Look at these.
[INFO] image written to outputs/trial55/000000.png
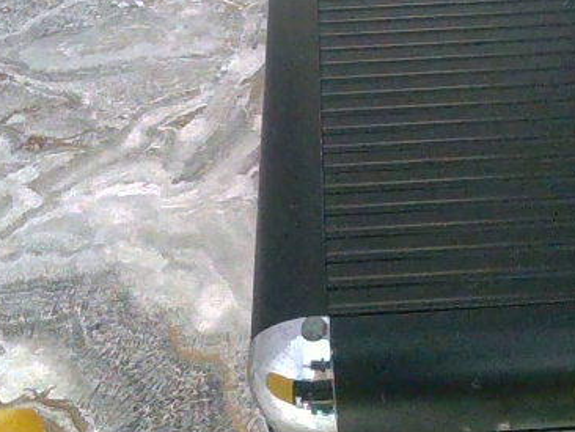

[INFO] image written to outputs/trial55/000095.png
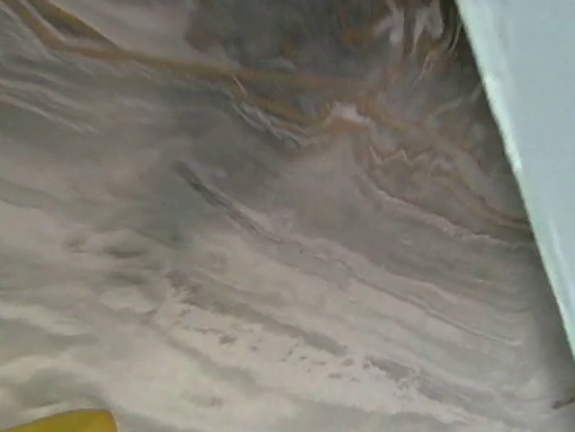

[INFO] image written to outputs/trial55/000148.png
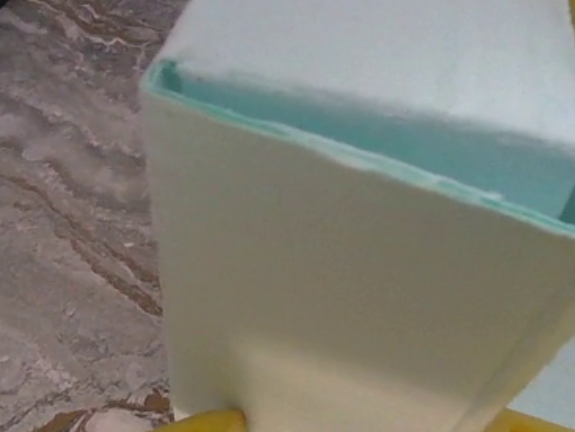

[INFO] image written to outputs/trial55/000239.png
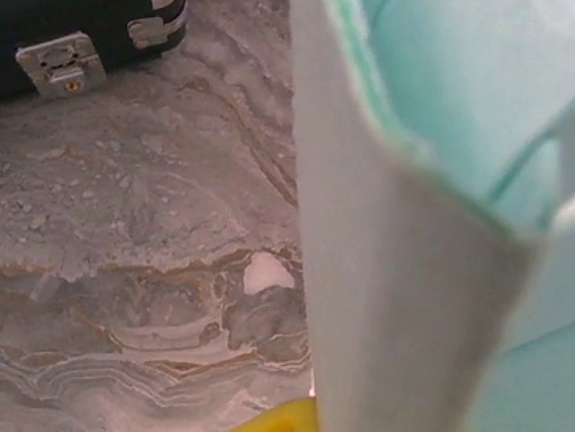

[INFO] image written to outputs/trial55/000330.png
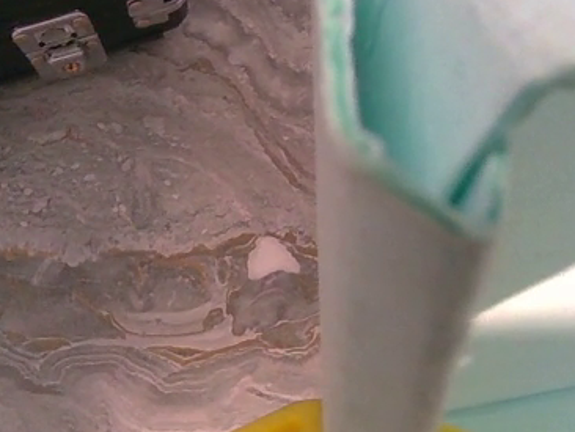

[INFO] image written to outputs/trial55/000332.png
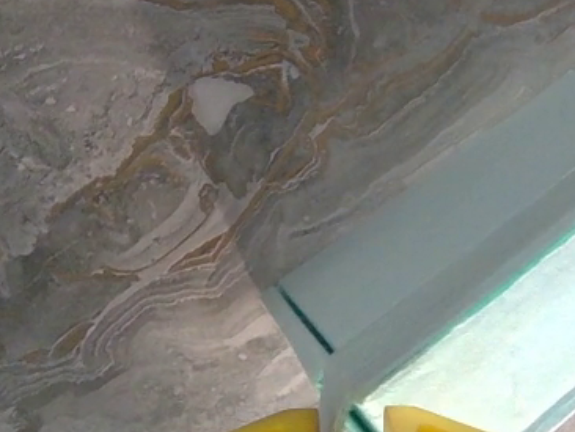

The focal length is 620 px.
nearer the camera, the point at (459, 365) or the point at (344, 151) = the point at (459, 365)
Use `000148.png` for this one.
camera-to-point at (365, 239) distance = 6 centimeters
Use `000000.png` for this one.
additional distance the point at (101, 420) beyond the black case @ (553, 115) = 4 centimeters
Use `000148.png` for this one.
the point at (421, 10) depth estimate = 6 centimeters
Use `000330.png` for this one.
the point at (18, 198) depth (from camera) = 26 centimeters
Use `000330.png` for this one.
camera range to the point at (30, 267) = 26 centimeters
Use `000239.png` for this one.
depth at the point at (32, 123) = 27 centimeters
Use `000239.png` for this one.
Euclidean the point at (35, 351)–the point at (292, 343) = 10 centimeters
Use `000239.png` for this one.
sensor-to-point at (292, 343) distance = 26 centimeters
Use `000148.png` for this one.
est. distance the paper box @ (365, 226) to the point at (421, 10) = 2 centimeters
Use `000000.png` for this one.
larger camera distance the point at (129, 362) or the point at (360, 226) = the point at (129, 362)
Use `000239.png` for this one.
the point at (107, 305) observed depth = 26 centimeters
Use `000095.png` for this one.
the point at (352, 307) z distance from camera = 14 centimeters
